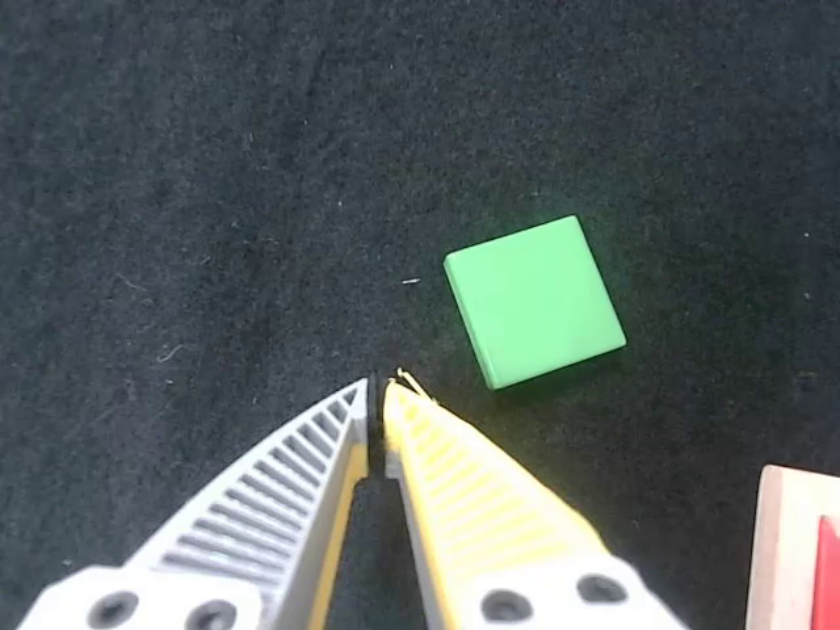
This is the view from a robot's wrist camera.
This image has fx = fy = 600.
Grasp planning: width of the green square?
about 35 millimeters
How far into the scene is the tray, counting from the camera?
about 141 millimeters
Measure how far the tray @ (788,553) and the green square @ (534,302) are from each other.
about 84 millimeters
